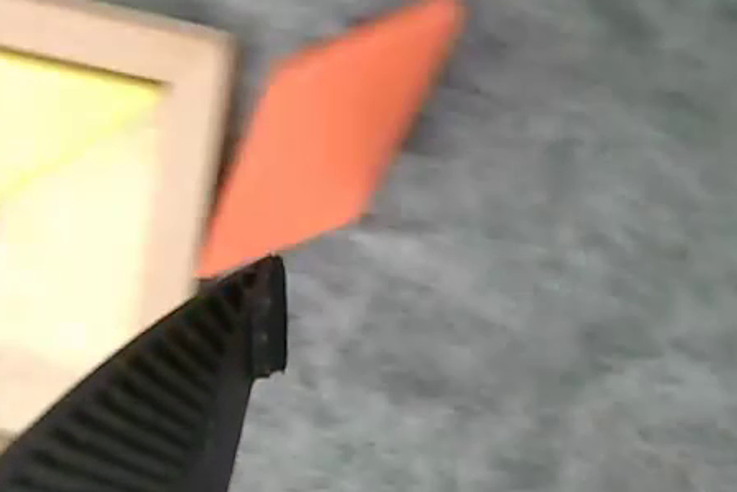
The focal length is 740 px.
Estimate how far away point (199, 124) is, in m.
0.140
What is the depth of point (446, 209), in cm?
15.6
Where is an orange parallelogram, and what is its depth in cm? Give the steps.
Position in the image: (333, 134)
Edge pixels: (259, 99), (384, 168)
Apparent size = √((384 − 259)² + (168 − 99)²) = 143 px
Actual size ≈ 2.7 cm
Depth = focal length × actual size / apparent size = 740 × 2.7 / 143 = 14.0 cm
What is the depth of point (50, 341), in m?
0.169
